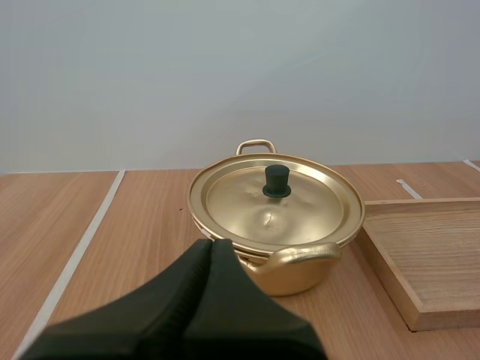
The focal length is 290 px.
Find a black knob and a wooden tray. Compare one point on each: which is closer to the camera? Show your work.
Black knob: at (277, 187), depth ≈ 27.8 cm
Wooden tray: at (421, 244), depth ≈ 32.7 cm
Depths: 27.8 < 32.7
Answer: black knob
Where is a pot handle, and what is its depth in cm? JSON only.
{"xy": [257, 142], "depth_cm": 37.2}
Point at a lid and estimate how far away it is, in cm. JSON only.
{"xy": [272, 202], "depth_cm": 27.5}
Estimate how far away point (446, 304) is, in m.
0.241
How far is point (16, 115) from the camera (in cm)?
42.6
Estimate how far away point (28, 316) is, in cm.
25.3
